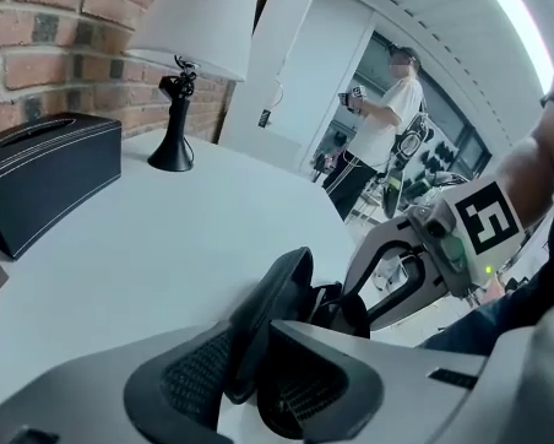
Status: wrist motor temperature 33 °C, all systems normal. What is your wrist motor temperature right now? My wrist motor temperature is 33 °C.
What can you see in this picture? A gripper is over a white table holding a lamp and a dark box beside a brick wall, with another gripper-like device at the right and a person standing in the background.
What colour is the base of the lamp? Black
Distance of the point at (347, 168) relative to the smooth white table at (125, 258)? Give it in m. 1.331 m.
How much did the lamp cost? I can't tell the lamp's price from a photo.
